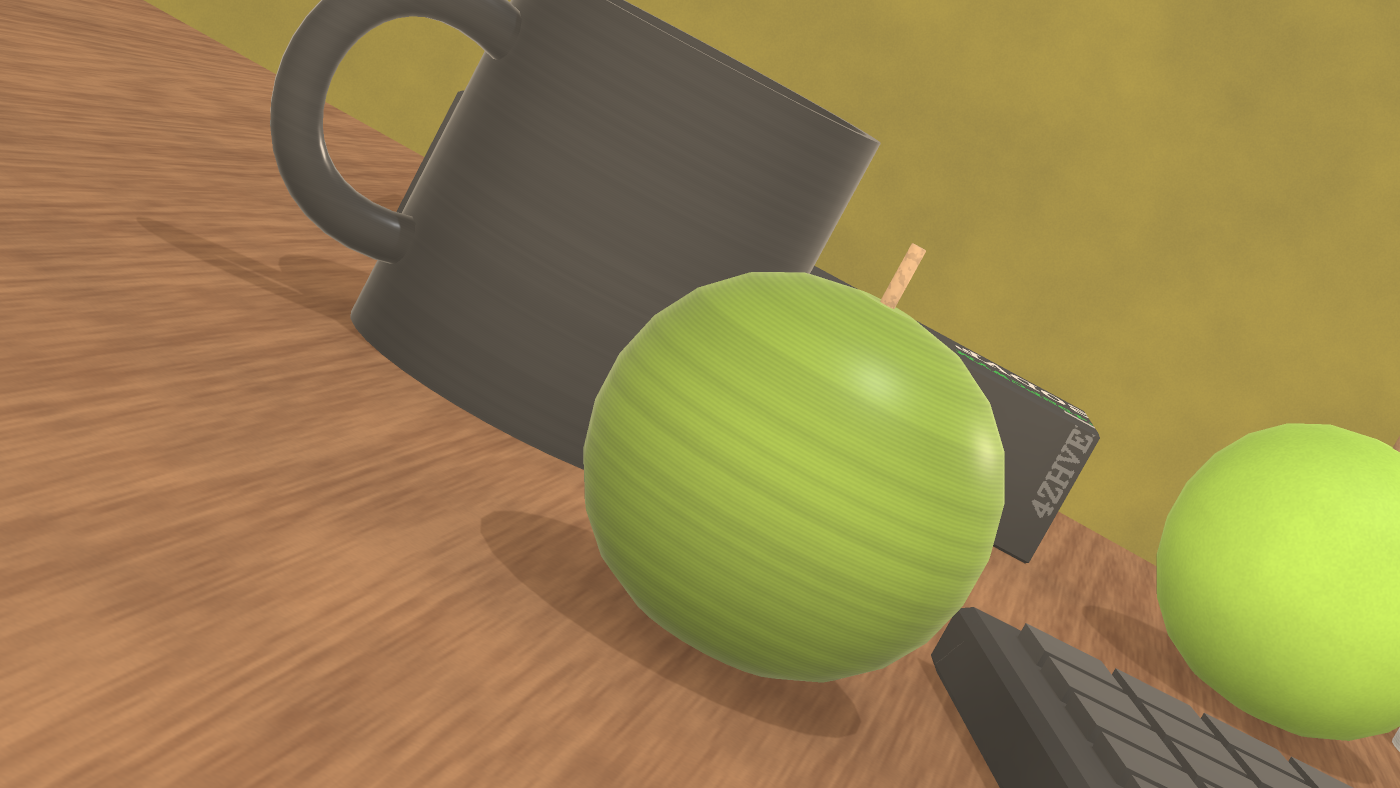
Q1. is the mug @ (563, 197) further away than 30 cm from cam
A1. yes

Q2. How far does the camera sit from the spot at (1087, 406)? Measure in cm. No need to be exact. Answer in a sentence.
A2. I'd estimate 101 cm.

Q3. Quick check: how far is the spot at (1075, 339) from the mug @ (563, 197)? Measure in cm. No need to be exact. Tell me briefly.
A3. Straight line: 59 cm.

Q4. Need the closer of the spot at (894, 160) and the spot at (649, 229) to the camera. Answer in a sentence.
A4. The spot at (649, 229) is the nearer one.

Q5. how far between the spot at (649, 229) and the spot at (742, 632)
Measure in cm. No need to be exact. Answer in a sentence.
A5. The distance is about 11 cm.

